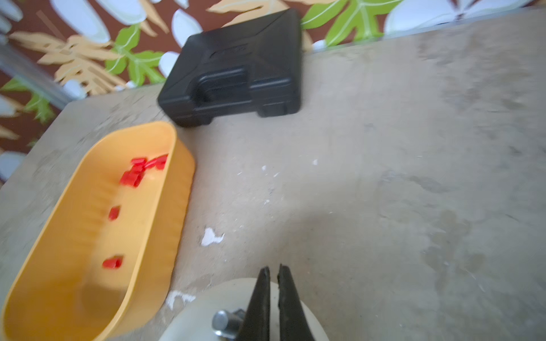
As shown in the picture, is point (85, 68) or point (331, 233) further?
point (85, 68)

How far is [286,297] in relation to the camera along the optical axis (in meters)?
0.072

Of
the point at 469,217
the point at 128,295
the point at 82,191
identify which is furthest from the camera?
the point at 82,191

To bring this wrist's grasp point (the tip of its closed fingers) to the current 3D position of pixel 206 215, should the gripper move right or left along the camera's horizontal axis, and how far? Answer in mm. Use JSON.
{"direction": "left", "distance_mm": 90}

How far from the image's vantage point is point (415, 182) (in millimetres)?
213

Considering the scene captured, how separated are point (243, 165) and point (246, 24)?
0.252 m

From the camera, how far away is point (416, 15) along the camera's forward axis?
0.338 meters

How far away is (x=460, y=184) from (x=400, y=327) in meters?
0.147

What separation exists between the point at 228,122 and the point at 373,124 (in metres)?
0.229

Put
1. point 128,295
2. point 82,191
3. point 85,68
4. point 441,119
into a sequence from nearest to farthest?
point 128,295, point 441,119, point 82,191, point 85,68

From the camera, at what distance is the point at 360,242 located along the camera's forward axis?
0.656 ft

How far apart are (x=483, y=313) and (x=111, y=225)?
0.440m

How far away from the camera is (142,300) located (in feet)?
0.592

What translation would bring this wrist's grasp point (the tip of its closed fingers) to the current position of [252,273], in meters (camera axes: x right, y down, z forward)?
(-0.023, 0.056, 0.117)

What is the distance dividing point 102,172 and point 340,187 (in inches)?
14.05

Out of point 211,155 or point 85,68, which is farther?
point 85,68

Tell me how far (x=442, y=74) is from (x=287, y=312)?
14.04 inches

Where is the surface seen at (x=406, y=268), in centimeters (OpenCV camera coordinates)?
(12.7, 8.7, 18.0)

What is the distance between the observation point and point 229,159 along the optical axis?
0.296 meters

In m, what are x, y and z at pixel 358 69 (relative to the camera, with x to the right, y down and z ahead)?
(0.144, -0.156, 0.317)

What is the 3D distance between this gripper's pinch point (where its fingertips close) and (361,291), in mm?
133

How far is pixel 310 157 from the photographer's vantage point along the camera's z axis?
0.261 m

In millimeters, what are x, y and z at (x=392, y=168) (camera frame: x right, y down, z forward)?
(143, -2, 227)

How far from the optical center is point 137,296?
0.567 feet

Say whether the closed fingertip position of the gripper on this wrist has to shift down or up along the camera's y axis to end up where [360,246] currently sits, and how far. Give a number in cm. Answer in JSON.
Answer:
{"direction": "down", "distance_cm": 2.3}

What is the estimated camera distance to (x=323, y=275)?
0.194 m

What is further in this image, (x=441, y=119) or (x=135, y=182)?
(x=135, y=182)
